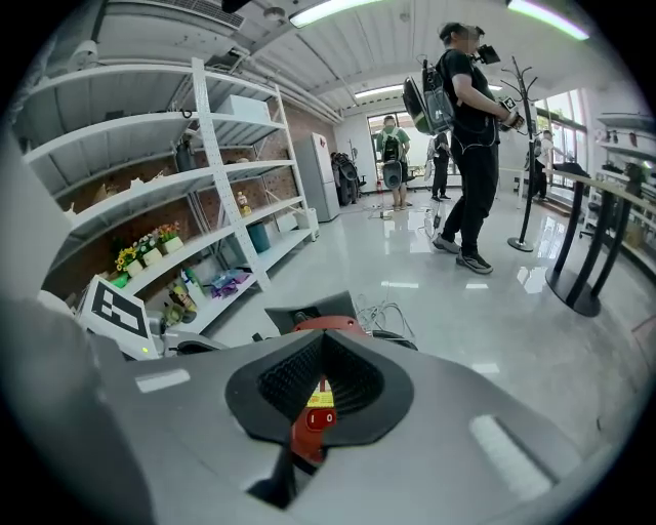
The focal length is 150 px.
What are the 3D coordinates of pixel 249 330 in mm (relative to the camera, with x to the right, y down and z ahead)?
(-472, 425, 853)

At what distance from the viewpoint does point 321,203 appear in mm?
2518

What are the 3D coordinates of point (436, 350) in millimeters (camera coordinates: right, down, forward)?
(470, 379, 530)

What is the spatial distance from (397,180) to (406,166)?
0.317 metres

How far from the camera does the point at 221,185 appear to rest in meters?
0.835

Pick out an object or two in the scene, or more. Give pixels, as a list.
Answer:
- person [472,145]
- power switch [320,417]

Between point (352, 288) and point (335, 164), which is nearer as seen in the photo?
point (352, 288)

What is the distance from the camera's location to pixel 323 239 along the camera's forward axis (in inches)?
78.02

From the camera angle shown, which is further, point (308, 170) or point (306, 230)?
point (308, 170)

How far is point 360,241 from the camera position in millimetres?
1678

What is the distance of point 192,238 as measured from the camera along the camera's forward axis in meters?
1.064

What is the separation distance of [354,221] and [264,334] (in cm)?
202.6

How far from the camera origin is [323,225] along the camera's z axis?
2579 millimetres

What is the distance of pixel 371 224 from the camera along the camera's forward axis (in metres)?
2.121

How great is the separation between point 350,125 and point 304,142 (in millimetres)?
3049

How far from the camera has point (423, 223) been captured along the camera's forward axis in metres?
1.785

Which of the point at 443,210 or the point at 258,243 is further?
the point at 443,210

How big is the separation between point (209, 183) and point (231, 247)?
62.4 cm
